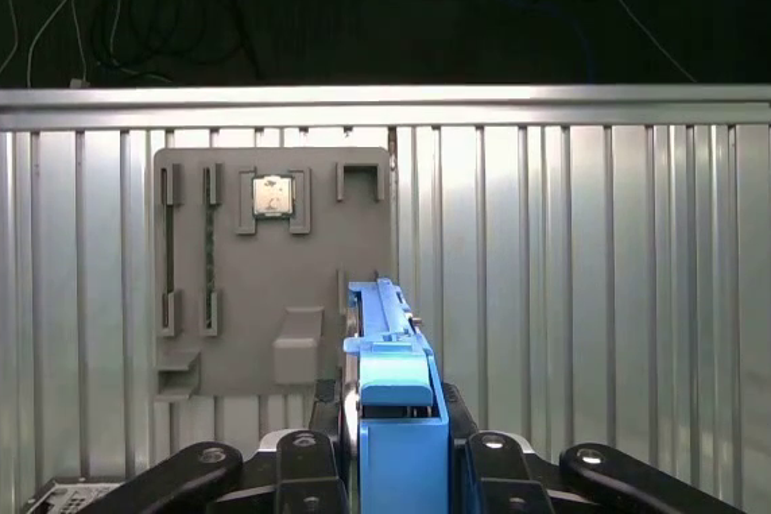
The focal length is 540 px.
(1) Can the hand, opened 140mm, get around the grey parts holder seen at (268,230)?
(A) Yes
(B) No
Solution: (B)
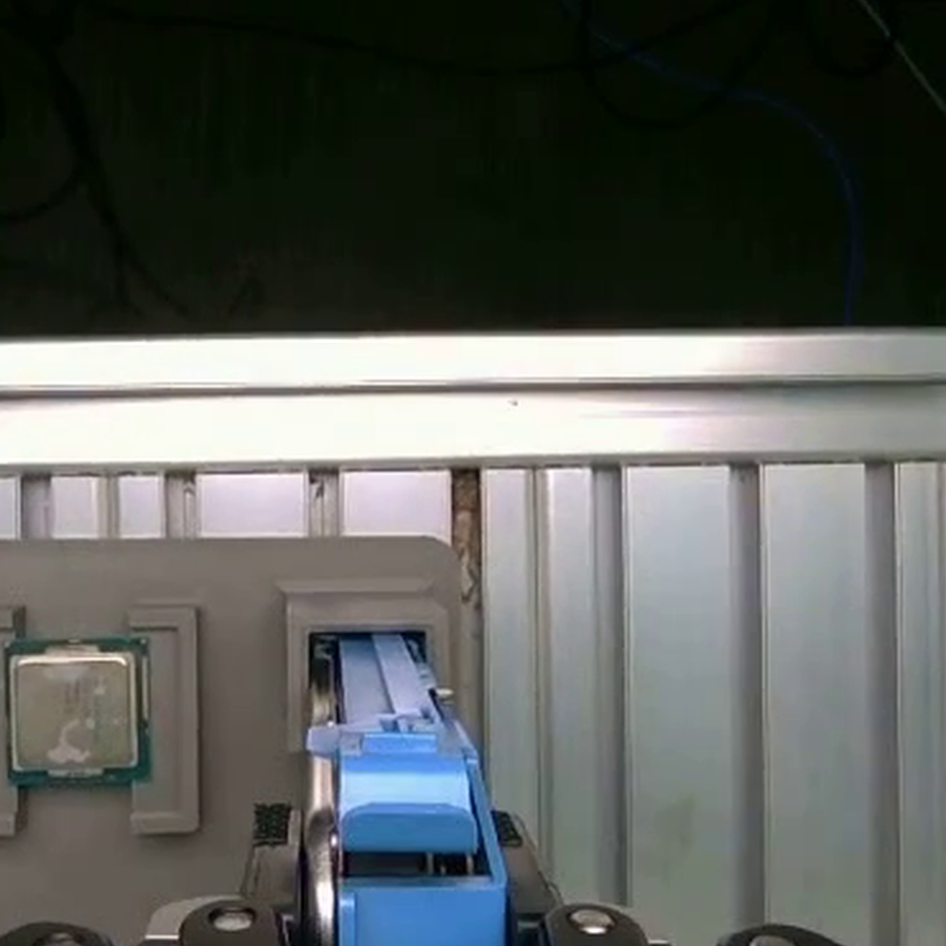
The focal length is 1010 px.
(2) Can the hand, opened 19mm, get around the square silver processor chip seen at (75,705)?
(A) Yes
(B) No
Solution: (B)
